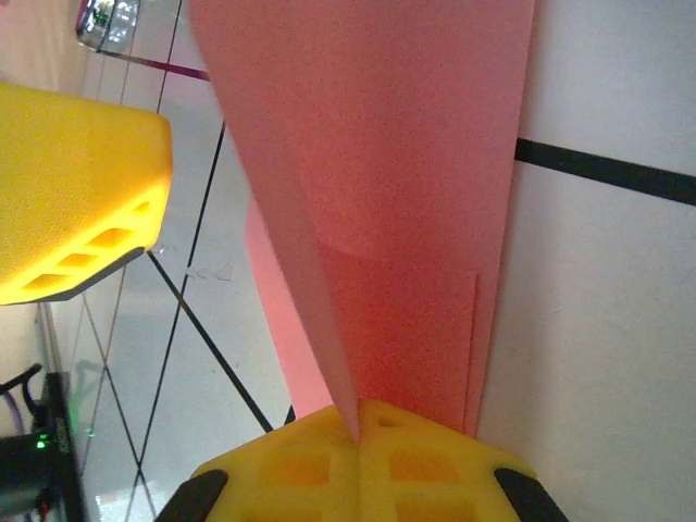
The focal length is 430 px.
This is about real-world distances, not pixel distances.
(1) How far does the point at (26, 171) sit from the point at (332, 201)? Round it.
Solution: approx. 3 inches
(2) What's the camera depth reading for the point at (26, 171)? Round it.
Solution: approx. 4 inches
(3) how far is the point at (620, 170) from the point at (413, 471) in real life
Round it.
Solution: approx. 2 inches
(4) For this photo, is the point at (413, 471) or the point at (332, 201) closer to the camera?
Solution: the point at (413, 471)
(5) how far away is the point at (620, 170) from the camera in this shot
Round it.
Solution: approx. 3 inches
(6) Checking: how far is the point at (85, 60) from my camera right now? Round it.
Solution: approx. 19 inches
(7) At what distance from the camera does the point at (364, 131) appear? Round it.
Solution: approx. 4 inches
(8) What's the z-distance of the point at (508, 197) from the camera? Round it.
Solution: approx. 3 inches
